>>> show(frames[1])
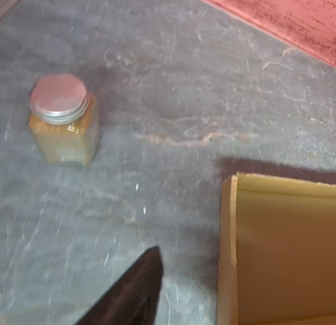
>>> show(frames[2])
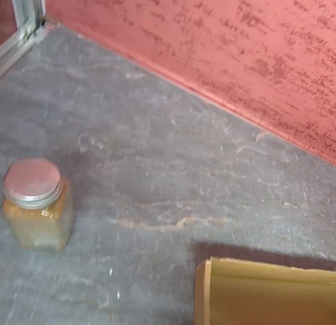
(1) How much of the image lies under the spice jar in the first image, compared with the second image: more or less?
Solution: more
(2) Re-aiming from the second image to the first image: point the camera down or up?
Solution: down
